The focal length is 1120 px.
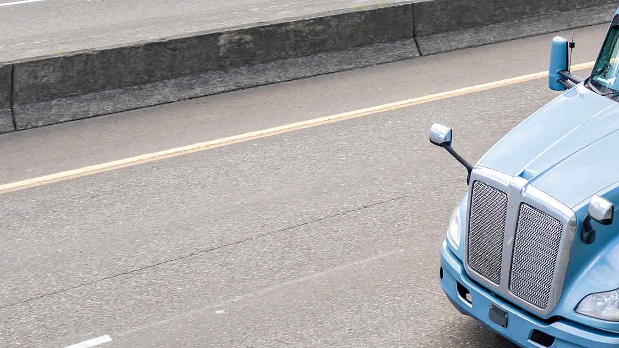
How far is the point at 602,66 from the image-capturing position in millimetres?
8094

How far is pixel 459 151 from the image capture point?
37.2 ft

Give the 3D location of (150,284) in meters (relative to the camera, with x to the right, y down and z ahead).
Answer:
(-1.22, 0.86, 8.90)

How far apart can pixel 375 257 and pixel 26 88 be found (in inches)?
204

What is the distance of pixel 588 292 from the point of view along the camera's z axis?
6715 millimetres

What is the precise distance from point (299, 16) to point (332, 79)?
3.61ft

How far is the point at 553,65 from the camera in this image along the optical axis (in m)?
8.57

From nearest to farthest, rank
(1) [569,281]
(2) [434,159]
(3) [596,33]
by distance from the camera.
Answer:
(1) [569,281]
(2) [434,159]
(3) [596,33]

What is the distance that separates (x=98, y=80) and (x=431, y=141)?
20.2ft

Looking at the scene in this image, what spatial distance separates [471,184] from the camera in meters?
7.51

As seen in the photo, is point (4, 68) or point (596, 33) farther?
point (596, 33)

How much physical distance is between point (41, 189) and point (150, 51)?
2798 mm

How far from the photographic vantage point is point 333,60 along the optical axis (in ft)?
47.2

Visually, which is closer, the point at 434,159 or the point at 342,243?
the point at 342,243

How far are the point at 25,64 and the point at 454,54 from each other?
5.64 m

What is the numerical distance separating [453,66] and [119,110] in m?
4.32

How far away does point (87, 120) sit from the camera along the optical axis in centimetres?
1289

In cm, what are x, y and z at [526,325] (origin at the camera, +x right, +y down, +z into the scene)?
(137, 96, 698)

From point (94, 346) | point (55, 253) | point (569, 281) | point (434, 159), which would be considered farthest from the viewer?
point (434, 159)

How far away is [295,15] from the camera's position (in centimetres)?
1494

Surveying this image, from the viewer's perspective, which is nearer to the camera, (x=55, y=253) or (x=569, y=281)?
(x=569, y=281)

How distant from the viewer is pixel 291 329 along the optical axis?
8100 millimetres

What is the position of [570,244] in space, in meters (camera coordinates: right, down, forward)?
(1.59, 0.43, 6.72)
